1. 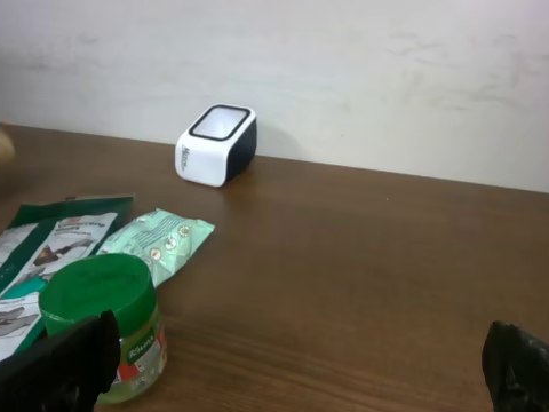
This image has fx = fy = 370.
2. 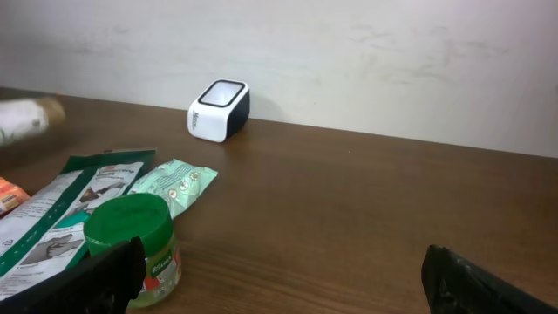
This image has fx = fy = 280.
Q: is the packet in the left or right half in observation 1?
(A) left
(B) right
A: A
